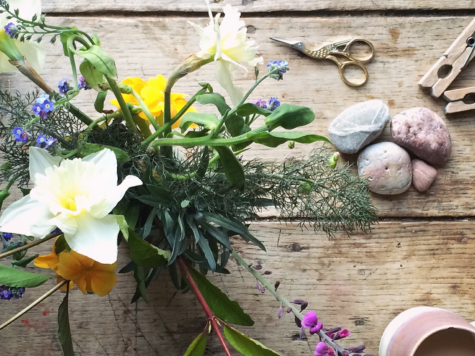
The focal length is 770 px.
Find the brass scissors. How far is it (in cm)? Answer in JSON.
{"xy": [337, 54], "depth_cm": 68.7}
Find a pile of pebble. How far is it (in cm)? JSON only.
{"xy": [393, 152], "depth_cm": 66.9}
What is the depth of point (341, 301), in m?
0.679
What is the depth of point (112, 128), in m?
0.548
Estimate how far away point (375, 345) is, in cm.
67.5
